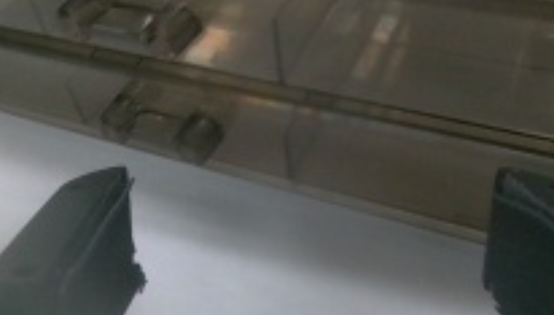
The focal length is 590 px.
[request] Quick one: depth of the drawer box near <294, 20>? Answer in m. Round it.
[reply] Close to 0.12 m.
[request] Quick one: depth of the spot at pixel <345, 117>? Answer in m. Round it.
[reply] Close to 0.13 m.
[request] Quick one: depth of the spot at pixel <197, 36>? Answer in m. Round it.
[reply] Close to 0.13 m.
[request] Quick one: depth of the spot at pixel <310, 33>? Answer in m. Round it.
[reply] Close to 0.12 m.
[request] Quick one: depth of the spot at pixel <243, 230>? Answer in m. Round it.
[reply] Close to 0.16 m.
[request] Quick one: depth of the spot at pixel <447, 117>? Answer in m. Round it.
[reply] Close to 0.12 m.
